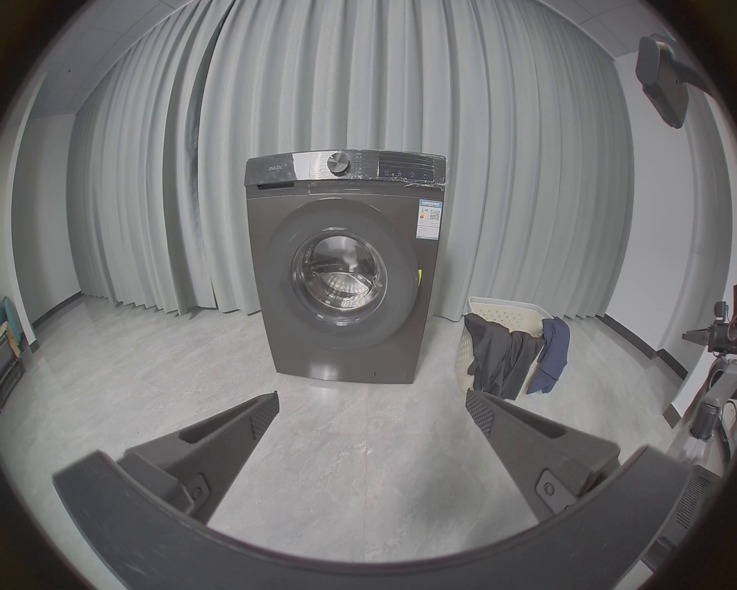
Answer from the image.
How far away does the washing machine sit from the point where this was shot? Report lengths in cm.
Answer:
62.9
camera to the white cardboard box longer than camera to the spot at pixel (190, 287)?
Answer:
not found
Tell me if the spot at pixel (326, 427) is beyond 40 centimeters from the camera.
Answer:
yes
